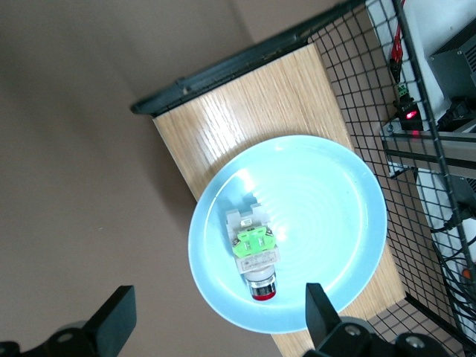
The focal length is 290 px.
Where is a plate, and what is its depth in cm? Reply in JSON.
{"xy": [320, 193], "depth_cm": 27.2}
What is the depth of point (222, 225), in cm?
25.7
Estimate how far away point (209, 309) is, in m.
0.46
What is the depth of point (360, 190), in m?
0.27
